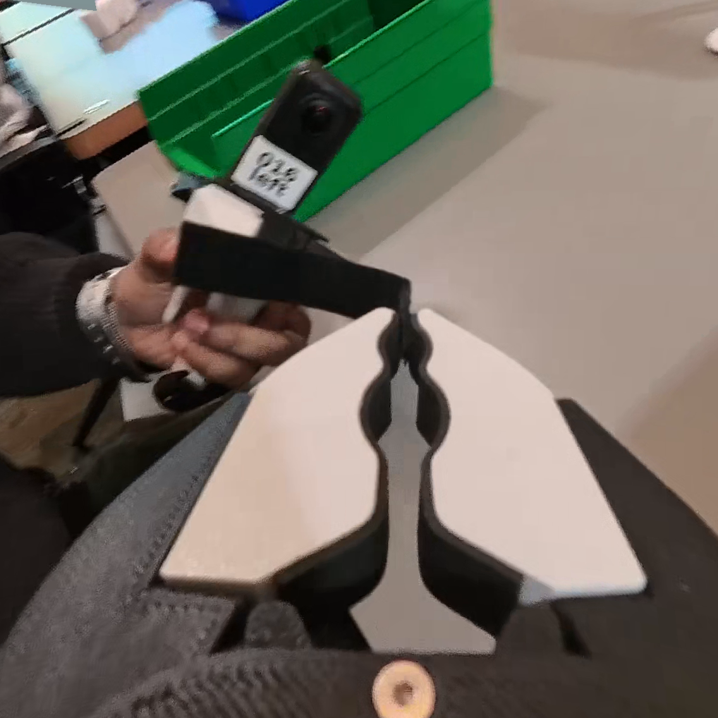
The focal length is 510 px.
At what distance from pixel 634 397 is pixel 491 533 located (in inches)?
8.00

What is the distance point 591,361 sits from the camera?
25.8 cm

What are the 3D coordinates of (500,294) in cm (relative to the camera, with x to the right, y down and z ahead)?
(9.0, -4.1, 31.1)

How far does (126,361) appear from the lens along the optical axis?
0.331 m

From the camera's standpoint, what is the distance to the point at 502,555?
0.221ft

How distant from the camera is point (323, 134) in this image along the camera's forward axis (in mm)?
295

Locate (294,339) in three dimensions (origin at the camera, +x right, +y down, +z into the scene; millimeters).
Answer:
(-33, -12, 285)

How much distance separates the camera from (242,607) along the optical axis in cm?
6.5

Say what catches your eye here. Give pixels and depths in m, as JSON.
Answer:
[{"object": "green bin", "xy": [392, 78], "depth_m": 0.411}, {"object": "black strap", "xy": [287, 279], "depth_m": 0.203}]

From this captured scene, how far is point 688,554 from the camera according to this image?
0.066 meters

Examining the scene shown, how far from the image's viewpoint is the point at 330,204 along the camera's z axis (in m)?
0.452

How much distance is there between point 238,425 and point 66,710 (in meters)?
0.044

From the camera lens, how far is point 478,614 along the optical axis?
0.240ft
